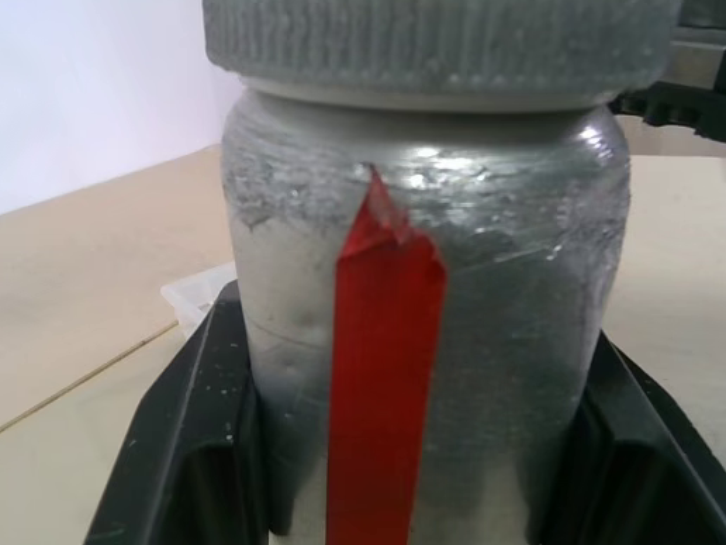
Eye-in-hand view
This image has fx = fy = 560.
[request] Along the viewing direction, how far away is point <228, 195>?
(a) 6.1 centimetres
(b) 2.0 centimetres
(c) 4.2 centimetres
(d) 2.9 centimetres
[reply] (a) 6.1 centimetres
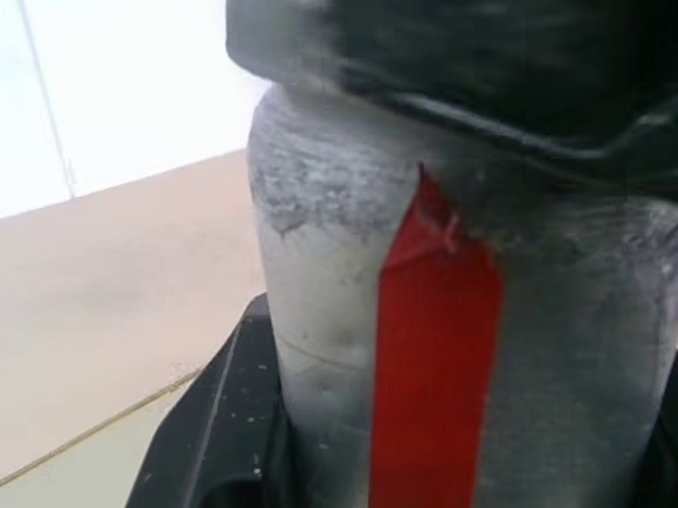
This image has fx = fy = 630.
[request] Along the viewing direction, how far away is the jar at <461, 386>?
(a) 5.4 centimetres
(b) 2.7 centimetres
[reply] (a) 5.4 centimetres
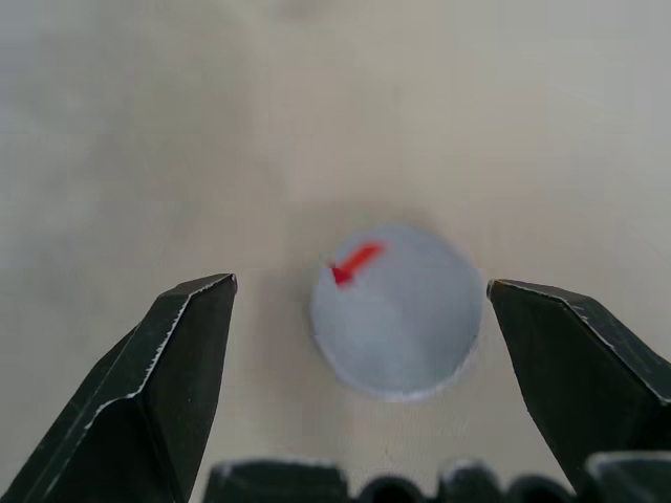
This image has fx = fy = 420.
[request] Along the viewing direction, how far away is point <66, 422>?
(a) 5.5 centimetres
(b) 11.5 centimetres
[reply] (a) 5.5 centimetres
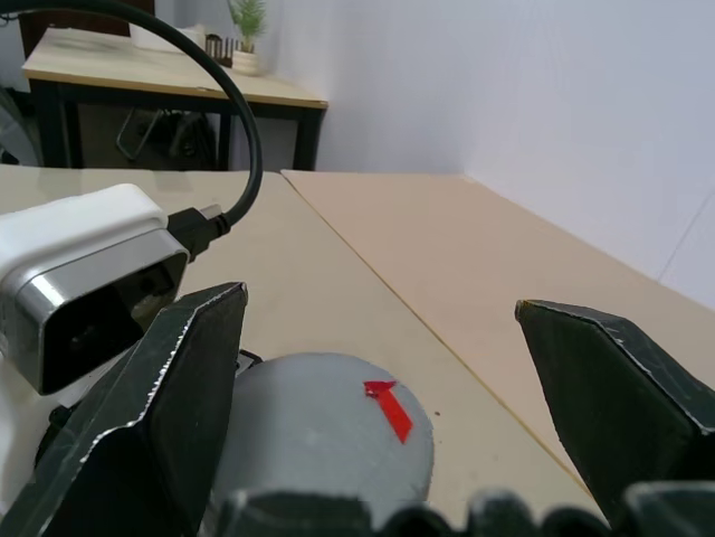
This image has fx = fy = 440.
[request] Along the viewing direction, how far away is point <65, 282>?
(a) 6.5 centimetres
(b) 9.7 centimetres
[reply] (b) 9.7 centimetres
